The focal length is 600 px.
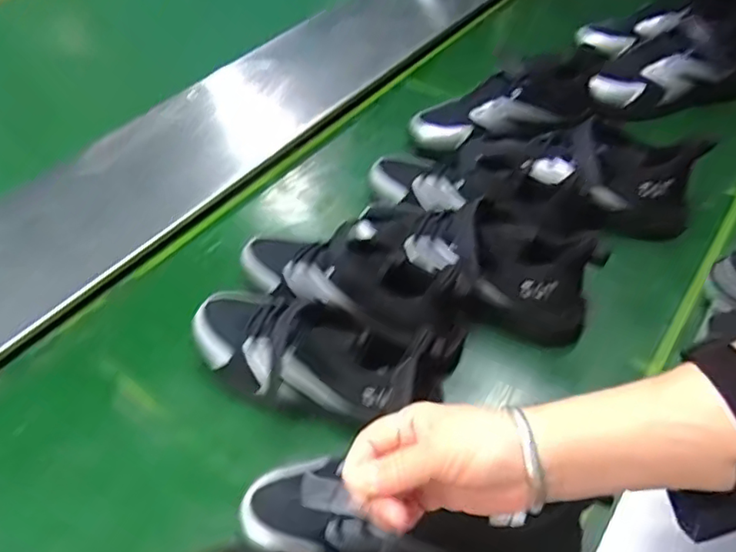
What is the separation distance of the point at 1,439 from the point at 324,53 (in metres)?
0.828

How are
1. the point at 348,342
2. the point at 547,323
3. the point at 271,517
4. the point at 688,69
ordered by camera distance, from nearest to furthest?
the point at 271,517 < the point at 348,342 < the point at 547,323 < the point at 688,69

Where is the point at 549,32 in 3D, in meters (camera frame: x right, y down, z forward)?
(0.367, -0.493, 1.224)

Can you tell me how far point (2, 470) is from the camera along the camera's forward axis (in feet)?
1.769

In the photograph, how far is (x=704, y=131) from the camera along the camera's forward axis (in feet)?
3.121

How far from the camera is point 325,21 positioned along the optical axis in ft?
3.456

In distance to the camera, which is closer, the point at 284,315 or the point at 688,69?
the point at 284,315

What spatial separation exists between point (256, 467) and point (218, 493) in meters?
0.039

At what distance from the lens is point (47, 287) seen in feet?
2.181

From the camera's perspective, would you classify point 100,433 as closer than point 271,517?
No

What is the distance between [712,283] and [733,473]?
36.8 cm

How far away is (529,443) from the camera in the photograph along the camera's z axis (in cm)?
31.5

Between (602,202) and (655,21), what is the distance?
412 mm

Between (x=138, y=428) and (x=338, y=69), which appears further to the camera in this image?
(x=338, y=69)

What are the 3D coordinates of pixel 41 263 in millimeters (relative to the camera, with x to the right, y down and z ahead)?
(-369, -14, 661)

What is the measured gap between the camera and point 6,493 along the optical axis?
1.722 ft

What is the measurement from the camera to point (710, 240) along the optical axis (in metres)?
0.735

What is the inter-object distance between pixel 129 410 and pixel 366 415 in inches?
9.47

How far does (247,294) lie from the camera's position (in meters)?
0.611

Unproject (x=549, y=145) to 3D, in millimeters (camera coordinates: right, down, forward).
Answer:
(223, -160, 743)

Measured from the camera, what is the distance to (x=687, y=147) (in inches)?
27.04

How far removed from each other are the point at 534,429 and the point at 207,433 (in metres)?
0.349

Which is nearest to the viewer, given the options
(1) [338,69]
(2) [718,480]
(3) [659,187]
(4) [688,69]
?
(2) [718,480]
